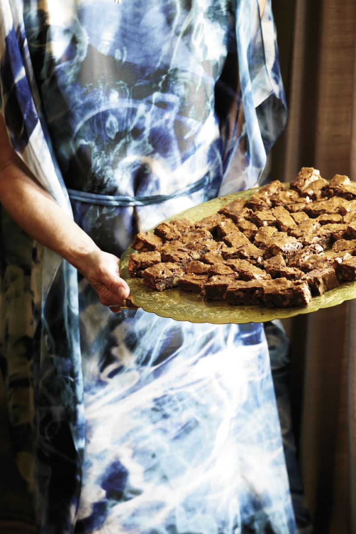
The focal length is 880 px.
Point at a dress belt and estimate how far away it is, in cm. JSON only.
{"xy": [134, 200], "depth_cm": 168.8}
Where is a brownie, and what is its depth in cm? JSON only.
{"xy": [286, 293], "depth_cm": 135.6}
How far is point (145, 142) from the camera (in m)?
1.666
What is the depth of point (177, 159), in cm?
169.6
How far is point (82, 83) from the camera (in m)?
1.603
